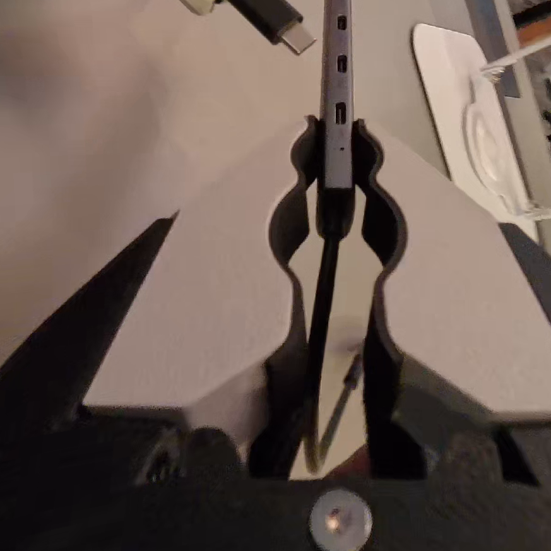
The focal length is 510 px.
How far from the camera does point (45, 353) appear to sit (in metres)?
0.078

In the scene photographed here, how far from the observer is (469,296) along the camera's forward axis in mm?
79

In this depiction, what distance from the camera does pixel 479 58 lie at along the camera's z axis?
46.0cm

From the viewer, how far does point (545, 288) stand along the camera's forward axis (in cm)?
7.9

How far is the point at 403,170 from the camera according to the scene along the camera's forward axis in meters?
0.104

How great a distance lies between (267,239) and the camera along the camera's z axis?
0.091 m

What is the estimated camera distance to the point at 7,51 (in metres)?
0.155

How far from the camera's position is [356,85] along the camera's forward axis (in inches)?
11.60
